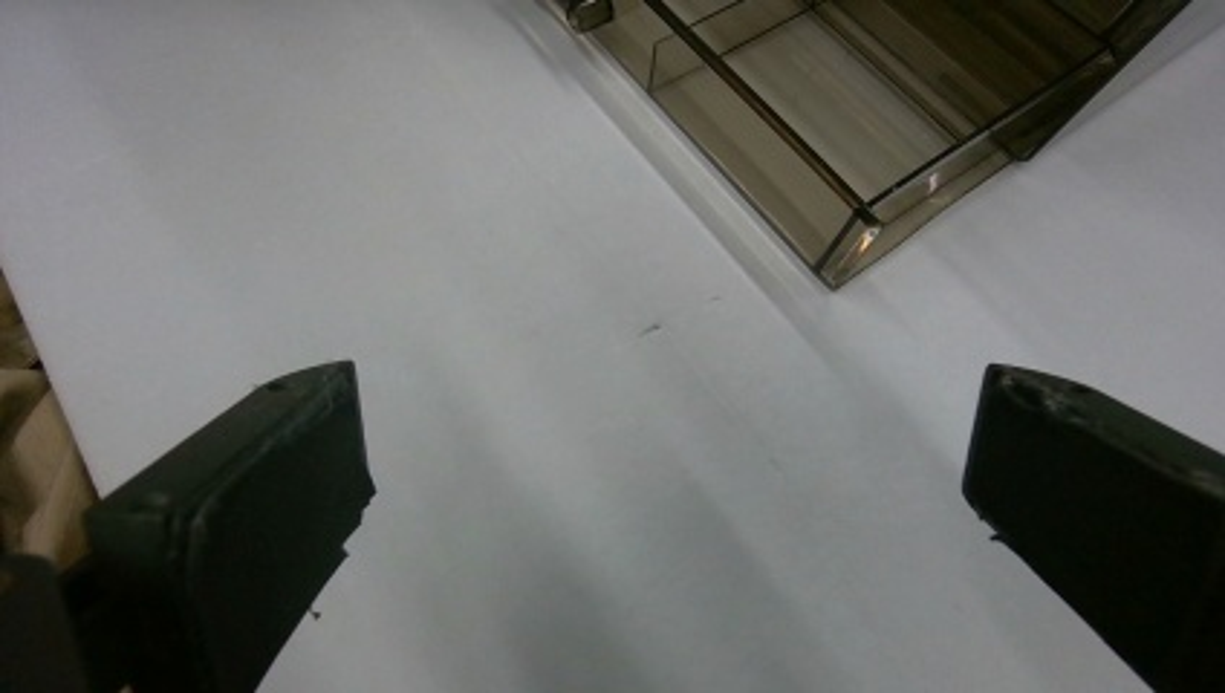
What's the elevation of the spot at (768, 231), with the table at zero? approx. 0.000 metres
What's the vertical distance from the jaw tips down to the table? approx. 0.034 metres
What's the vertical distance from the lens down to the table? approx. 0.140 metres
